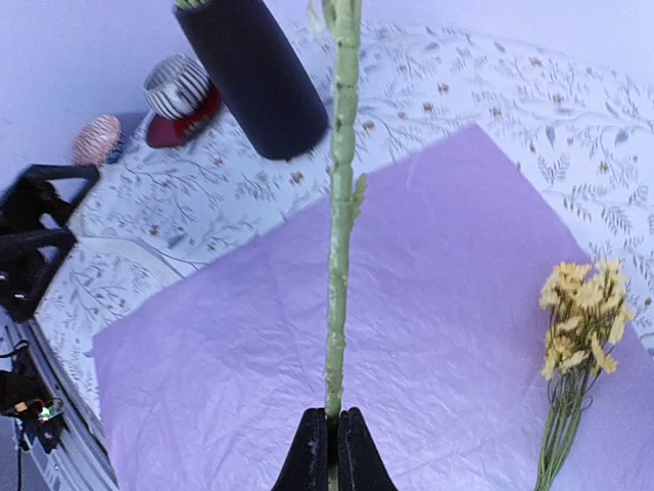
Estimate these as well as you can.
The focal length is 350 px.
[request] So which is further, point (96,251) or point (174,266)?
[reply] point (96,251)
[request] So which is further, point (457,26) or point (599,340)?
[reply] point (457,26)
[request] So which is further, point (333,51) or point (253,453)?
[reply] point (333,51)
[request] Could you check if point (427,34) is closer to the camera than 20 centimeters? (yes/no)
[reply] no
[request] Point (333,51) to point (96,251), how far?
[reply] roughly 47.4 centimeters
